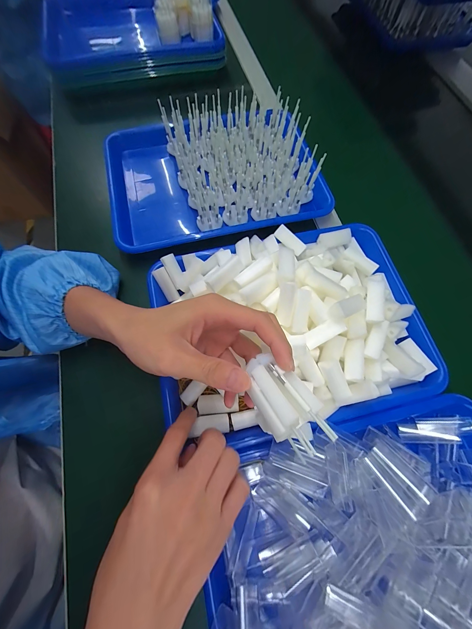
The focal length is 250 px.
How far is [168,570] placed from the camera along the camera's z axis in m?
0.161

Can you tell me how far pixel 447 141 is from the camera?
0.804 metres

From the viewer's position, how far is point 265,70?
78.5 centimetres

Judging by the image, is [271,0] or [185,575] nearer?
[185,575]

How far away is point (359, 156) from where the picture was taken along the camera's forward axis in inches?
34.96

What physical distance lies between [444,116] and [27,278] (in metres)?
1.132

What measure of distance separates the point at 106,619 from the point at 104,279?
29.3cm

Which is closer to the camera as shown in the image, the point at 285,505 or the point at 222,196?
the point at 285,505

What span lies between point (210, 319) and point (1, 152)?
1373mm

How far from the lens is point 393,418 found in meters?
0.273

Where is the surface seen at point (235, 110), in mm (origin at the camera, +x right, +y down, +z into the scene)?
(0, -340, 410)

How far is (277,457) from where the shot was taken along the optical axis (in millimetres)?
256

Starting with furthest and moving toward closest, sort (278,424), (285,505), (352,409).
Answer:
(352,409)
(285,505)
(278,424)

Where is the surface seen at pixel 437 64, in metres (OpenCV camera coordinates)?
(0.523, -0.651, 0.642)

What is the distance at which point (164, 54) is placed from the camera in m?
0.462

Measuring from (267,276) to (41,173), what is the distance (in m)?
1.294

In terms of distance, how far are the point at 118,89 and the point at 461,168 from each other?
3.541 ft

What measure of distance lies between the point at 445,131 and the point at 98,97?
996 millimetres

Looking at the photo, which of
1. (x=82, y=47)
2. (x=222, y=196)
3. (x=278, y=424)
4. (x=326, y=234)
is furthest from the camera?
(x=82, y=47)

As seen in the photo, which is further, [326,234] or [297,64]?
[297,64]

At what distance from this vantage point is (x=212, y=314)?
192mm

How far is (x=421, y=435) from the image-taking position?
0.272 m

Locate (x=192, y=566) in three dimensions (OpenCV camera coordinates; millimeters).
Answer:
(-30, 174, 170)
